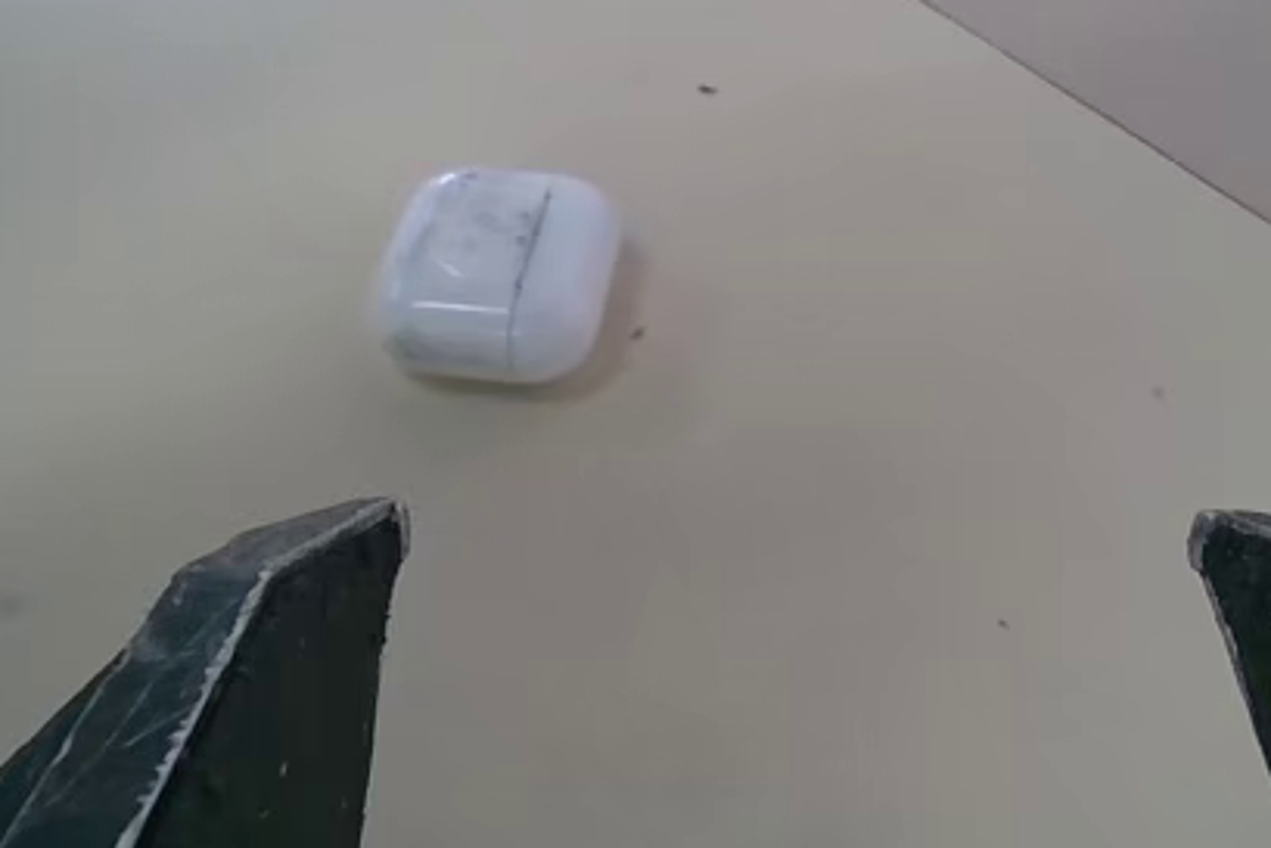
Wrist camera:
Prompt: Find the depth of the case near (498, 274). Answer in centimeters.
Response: 21.3 cm

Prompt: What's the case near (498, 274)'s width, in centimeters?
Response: 4.0 cm

